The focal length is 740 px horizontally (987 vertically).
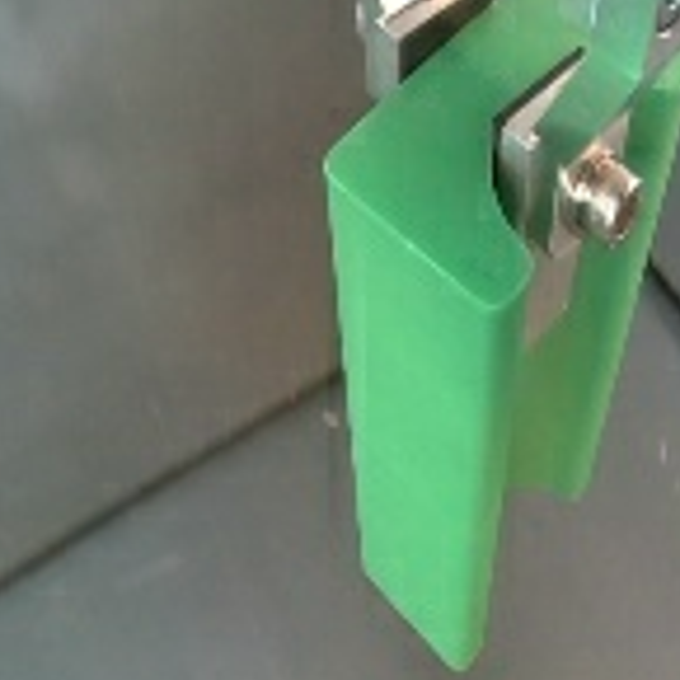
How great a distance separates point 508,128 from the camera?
0.123 meters

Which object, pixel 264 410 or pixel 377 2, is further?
pixel 264 410

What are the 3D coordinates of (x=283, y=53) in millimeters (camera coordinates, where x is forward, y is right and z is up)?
(345, -24, 97)

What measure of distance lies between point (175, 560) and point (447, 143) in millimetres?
242

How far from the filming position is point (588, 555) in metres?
0.317

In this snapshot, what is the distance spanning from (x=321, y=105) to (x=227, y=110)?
0.043m

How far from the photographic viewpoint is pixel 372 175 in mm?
131

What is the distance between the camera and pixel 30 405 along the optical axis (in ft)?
1.059

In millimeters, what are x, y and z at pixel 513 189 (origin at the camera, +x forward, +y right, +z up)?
(127, 30, 20)

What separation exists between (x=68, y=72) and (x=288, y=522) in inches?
6.62

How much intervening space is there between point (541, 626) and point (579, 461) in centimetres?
12.8

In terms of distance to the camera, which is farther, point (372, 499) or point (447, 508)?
point (372, 499)

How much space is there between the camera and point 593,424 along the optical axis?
187 millimetres

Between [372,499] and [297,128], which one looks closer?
[372,499]

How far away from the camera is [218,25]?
1.098 feet

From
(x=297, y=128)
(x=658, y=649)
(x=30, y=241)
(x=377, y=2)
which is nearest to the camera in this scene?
(x=377, y=2)

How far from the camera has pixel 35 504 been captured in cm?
32.6

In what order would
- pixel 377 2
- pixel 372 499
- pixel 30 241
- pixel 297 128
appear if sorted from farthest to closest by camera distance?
pixel 297 128 > pixel 30 241 > pixel 372 499 > pixel 377 2

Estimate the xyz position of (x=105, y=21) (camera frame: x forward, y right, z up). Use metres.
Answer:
(0.321, -0.095, 0.098)

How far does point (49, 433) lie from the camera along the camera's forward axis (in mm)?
326

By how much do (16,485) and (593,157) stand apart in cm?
27.9

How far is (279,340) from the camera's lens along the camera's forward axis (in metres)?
0.354

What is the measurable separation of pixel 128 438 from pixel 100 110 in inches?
4.14
